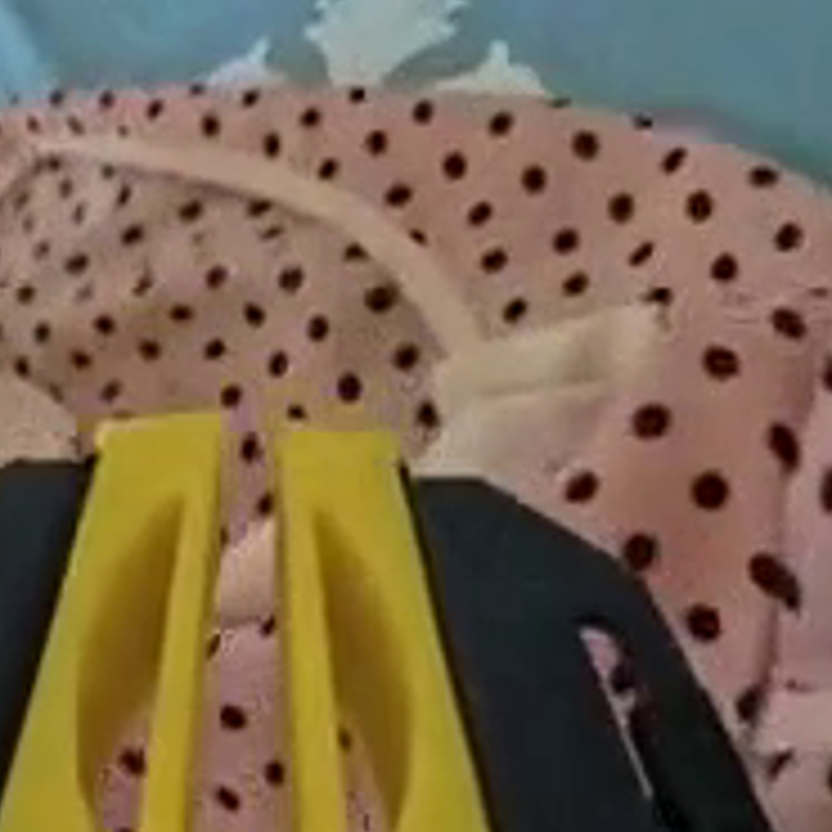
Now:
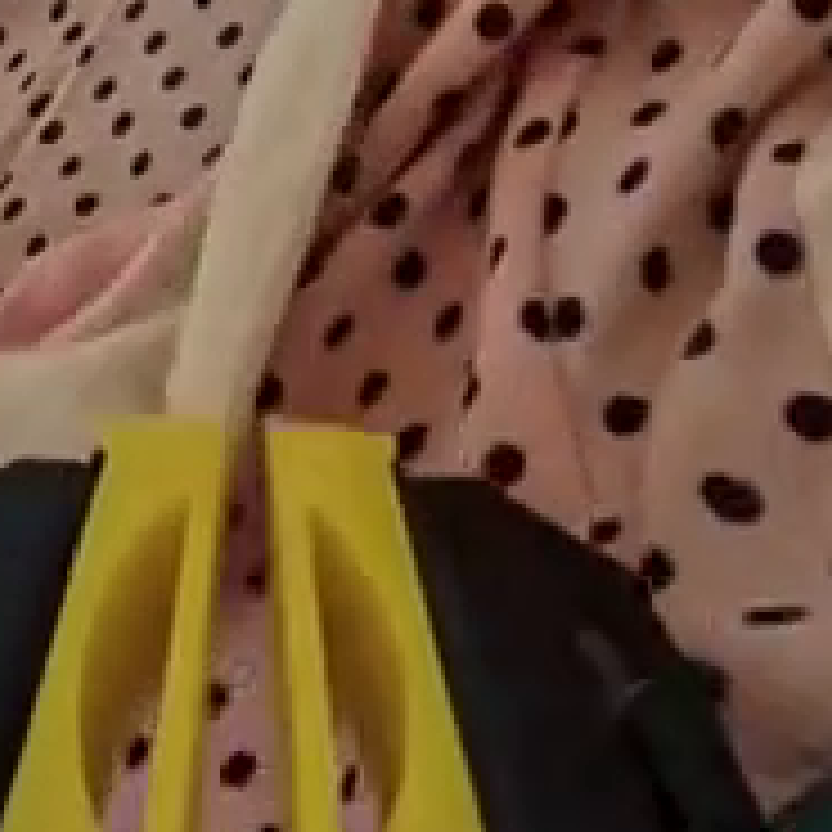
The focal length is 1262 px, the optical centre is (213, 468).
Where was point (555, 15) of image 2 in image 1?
hidden
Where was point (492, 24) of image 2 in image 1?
hidden
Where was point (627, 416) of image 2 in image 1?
out of view
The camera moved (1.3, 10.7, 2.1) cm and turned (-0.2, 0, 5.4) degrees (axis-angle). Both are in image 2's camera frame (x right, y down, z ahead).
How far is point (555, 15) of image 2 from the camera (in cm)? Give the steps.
In image 1: hidden, so can't triangulate
Estimated depth ~ 19.9 cm
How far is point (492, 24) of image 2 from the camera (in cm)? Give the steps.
In image 1: hidden, so can't triangulate
Estimated depth ~ 20.1 cm
